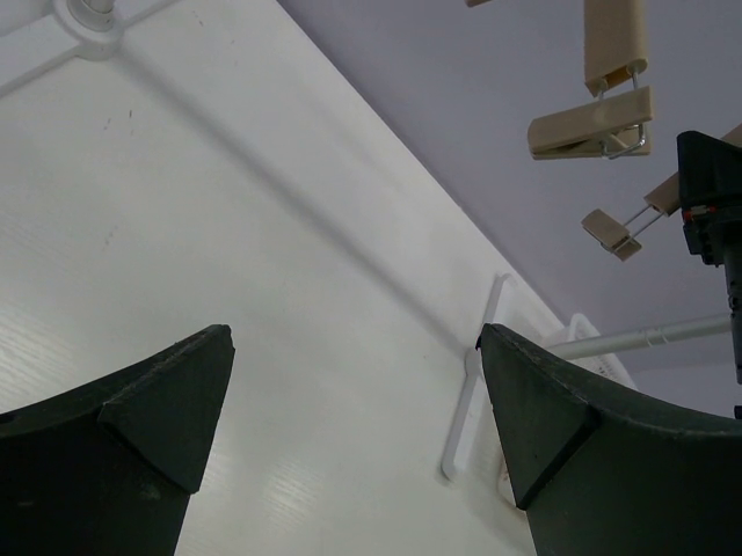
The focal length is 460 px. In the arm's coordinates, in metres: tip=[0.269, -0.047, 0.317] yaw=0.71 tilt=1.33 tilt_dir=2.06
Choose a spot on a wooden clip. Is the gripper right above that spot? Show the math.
Wooden clip: pixel (615, 22)
Where the gripper would land: (115, 404)
Gap right in the picture ≈ 0.122 m
Gap up in the picture ≈ 0.179 m
Picture right, in the arm's axes = (cos(yaw), sin(yaw)) = (cos(0.71), sin(0.71)) = (0.758, 0.652)
Picture up, in the arm's axes = (-sin(yaw), cos(yaw)) = (-0.652, 0.758)
Move = gap right × picture right + gap up × picture up = 0.122 × (0.758, 0.652) + 0.179 × (-0.652, 0.758) = (-0.024, 0.215) m
Goal = tip + move = (0.269, -0.047) + (-0.024, 0.215) = (0.245, 0.168) m
Length of the move = √((-0.024)² + 0.215²) = 0.216 m
Lined up (within 0.02 m)? 0.216 ≥ 0.02, so no
